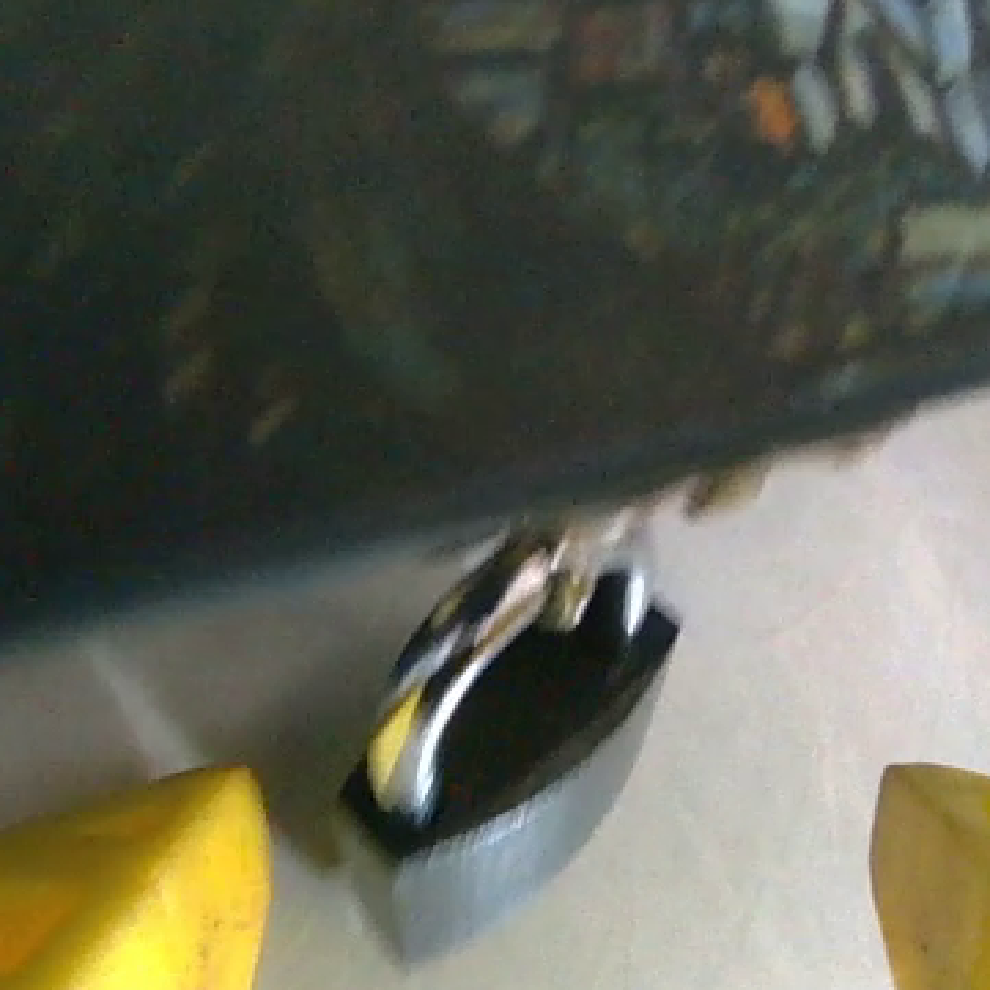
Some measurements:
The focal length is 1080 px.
The blue starry-night tin located at (604, 89) is at a depth of 4 cm.
To center the blue starry-night tin located at (604, 89) on the tool axis, the gripper moves 0 cm to the right and 7 cm up.
Judging by the wrist camera, the tool tip reaches alignment with the padlock located at (508, 761) by moving up.
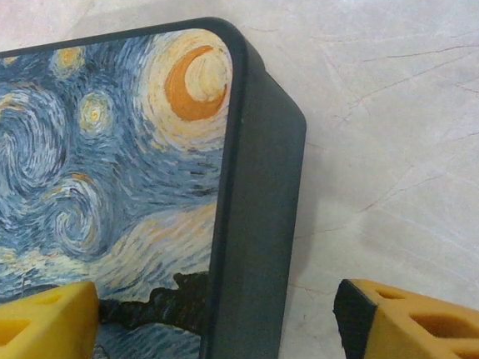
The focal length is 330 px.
The painted lid located at (77, 158) is at a depth of 11 cm.
To center the painted lid located at (77, 158) on the tool axis, the gripper moves 5 cm to the left and 3 cm up.
